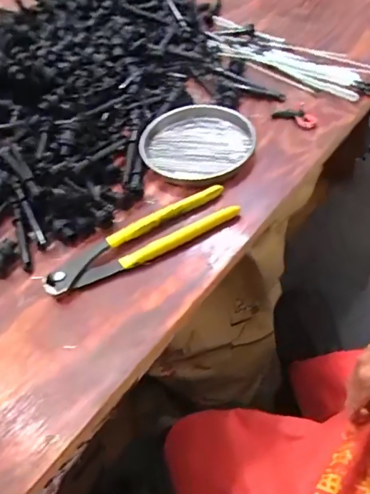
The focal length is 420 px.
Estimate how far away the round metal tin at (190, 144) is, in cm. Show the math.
Edges: (138, 144), (256, 144)
Actual size ≈ 14.4 cm
Apparent size = 256 - 138 = 118 px
Depth = focal length · actual size / apparent size = 420 · 14.4 / 118 = 51.3 cm
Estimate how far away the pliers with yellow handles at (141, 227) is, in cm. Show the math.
Edges: (48, 294), (213, 185)
Actual size ≈ 19.8 cm
Apparent size = √((213 - 48)² + (294 - 185)²) = 198 px
Depth = focal length · actual size / apparent size = 420 · 19.8 / 198 = 42.0 cm
